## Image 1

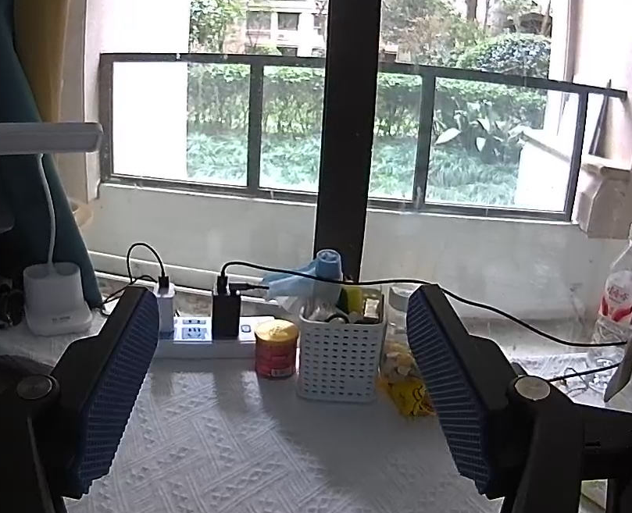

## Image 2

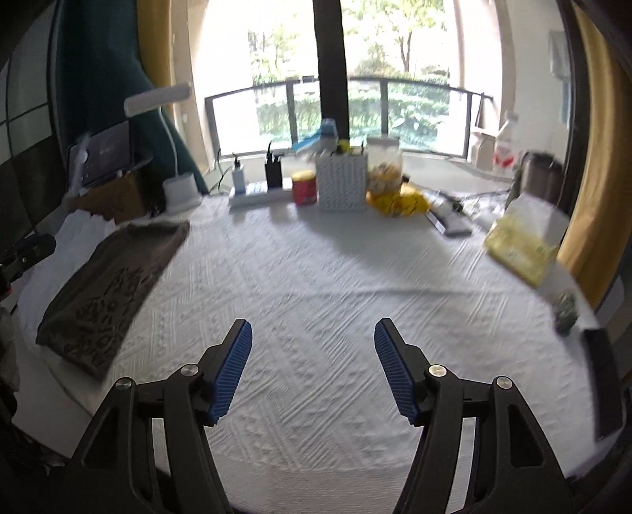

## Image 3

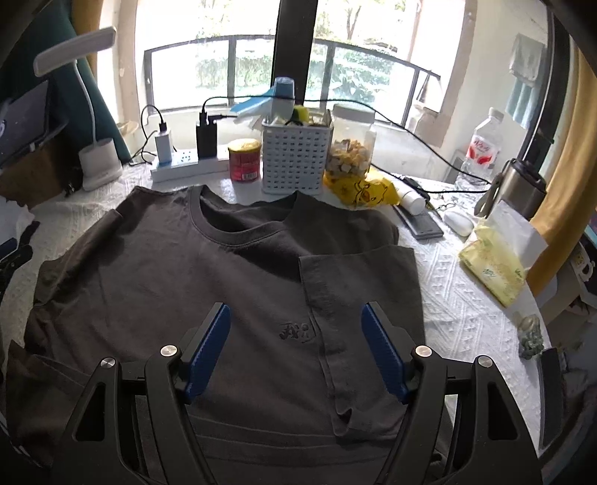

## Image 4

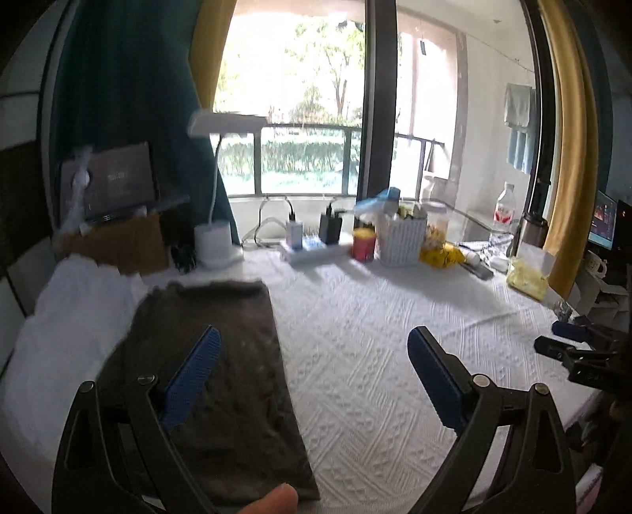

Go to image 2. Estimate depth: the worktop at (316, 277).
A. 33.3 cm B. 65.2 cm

A

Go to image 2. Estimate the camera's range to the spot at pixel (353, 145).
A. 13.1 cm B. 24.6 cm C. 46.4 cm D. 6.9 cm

C

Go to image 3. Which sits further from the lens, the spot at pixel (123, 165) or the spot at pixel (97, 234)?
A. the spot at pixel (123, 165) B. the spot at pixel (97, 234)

A

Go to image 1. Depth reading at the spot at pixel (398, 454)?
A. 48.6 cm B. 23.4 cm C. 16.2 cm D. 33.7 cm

A

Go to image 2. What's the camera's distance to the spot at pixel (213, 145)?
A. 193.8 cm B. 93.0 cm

A

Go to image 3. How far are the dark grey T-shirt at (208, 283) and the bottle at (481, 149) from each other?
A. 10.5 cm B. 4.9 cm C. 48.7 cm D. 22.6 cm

C

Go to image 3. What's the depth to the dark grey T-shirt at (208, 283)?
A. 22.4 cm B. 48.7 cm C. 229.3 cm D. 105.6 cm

A

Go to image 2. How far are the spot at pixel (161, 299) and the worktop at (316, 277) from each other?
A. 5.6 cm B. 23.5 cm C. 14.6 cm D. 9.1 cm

B

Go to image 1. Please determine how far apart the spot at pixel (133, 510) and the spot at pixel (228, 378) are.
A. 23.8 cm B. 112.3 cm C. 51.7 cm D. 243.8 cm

A

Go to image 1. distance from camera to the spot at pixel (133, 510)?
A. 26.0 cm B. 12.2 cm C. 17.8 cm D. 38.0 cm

D

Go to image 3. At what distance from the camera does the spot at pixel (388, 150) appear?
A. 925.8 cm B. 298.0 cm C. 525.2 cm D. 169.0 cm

D

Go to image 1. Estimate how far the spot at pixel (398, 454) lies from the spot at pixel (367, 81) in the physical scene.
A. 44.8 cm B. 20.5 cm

A

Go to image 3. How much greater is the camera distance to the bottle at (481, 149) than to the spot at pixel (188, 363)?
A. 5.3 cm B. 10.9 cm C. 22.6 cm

C

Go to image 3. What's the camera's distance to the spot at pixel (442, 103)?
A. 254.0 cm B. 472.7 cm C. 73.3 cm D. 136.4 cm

D

